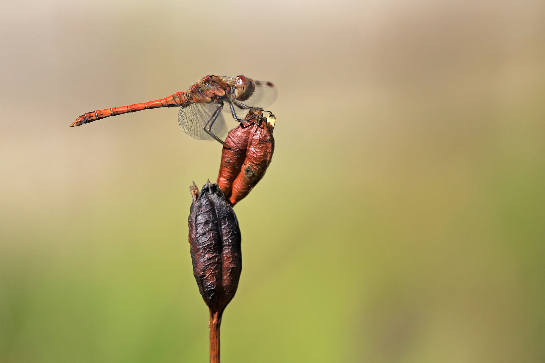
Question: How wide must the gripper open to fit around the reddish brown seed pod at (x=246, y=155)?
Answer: Maybe 1 cm.

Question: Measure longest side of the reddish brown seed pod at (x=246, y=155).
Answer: Around 2 cm, longest side.

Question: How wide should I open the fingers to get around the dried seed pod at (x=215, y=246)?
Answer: About 1 cm, judging by the image.

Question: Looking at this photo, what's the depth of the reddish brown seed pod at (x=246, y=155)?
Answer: About 10 cm from the camera.

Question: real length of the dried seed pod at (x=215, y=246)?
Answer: It measures roughly 3 cm.

